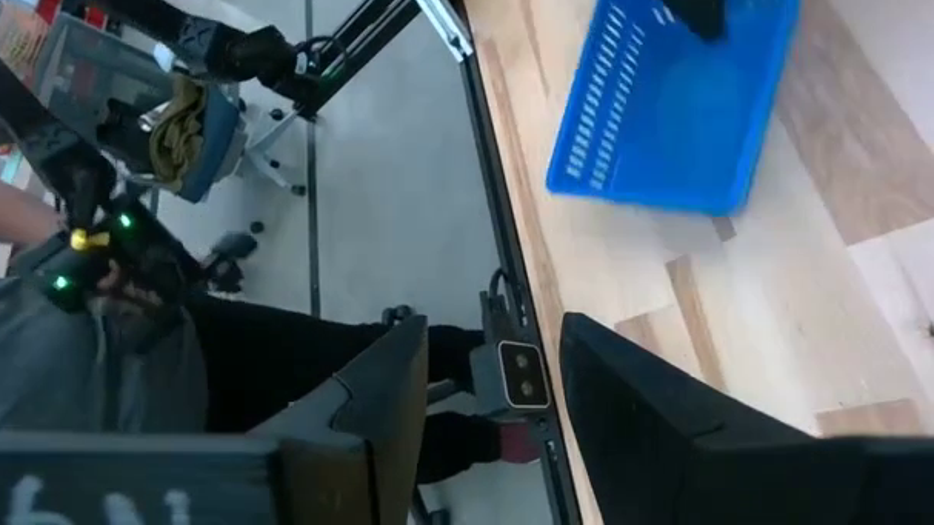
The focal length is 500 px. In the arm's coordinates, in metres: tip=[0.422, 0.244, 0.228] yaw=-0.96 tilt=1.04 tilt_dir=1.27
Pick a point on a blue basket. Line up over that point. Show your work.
Blue basket: pixel (668, 108)
Going straight down, the gripper lands at: (784, 403)
Gap right in the picture ≈ -0.024 m
Gap up in the picture ≈ 0.194 m
Picture right, in the arm's axes = (cos(yaw), sin(yaw)) = (cos(-0.96), sin(-0.96)) = (0.574, -0.819)
Picture up, in the arm's axes = (-sin(yaw), cos(yaw)) = (0.819, 0.574)
Move = gap right × picture right + gap up × picture up = -0.024 × (0.574, -0.819) + 0.194 × (0.819, 0.574) = (0.145, 0.131) m
Target = tip + move = (0.422, 0.244) + (0.145, 0.131) = (0.567, 0.375) m
Length of the move = √(0.145² + 0.131²) = 0.195 m
Lined up to begin with (within 0.02 m)? 0.195 ≥ 0.02, so no
